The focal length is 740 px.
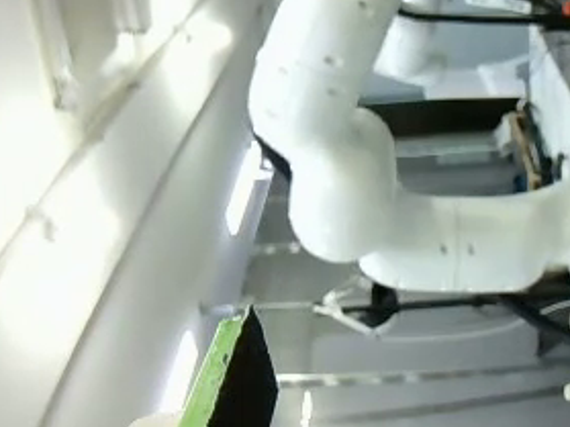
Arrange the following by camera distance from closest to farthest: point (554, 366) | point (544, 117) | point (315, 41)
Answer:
point (315, 41) < point (544, 117) < point (554, 366)

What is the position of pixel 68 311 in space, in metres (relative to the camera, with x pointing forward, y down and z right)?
(2.647, 0.361, -0.790)

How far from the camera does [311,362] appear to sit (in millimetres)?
4141

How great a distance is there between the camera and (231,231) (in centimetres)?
463.3

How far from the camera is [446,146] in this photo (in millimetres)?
5736

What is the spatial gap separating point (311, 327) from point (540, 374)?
131.5 cm

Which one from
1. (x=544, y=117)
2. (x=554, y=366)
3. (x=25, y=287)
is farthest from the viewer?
(x=554, y=366)

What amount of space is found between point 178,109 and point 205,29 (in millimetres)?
764

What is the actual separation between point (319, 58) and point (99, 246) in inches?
93.67

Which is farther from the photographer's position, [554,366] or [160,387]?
[554,366]

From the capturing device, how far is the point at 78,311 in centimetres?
271.8

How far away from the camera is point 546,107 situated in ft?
8.498

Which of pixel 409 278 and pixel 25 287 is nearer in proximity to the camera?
pixel 409 278

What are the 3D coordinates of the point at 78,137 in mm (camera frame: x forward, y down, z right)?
(2825, -273, -801)

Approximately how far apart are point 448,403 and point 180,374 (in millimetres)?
1378

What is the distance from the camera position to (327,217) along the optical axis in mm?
746

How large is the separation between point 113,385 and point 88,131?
99.5 cm

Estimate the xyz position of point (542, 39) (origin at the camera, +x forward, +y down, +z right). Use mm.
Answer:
(2526, -618, 914)

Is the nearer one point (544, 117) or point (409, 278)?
point (409, 278)

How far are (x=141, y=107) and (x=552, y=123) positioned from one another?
1866mm

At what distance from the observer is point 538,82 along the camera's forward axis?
2.637m

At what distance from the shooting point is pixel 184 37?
13.380 feet

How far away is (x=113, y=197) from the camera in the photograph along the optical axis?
10.118 ft
